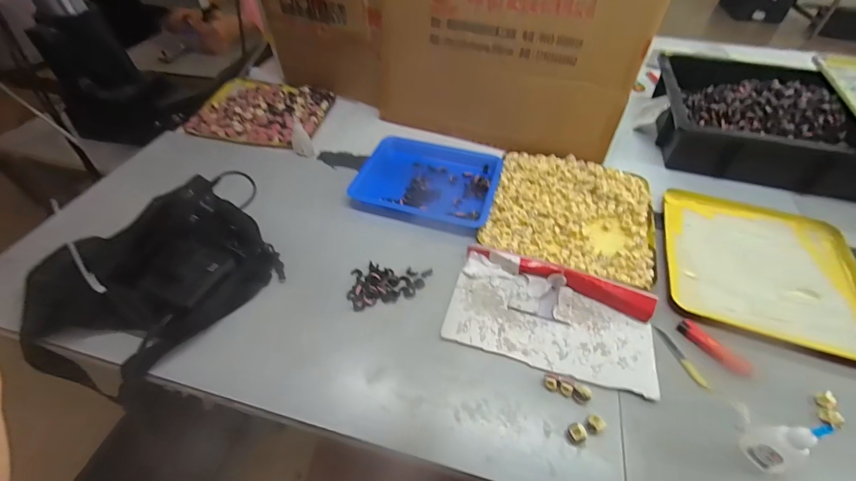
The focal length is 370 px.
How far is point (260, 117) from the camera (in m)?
0.730
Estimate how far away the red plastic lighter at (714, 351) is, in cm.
42.7
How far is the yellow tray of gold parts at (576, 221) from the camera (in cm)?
55.6
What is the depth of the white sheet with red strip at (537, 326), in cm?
44.5
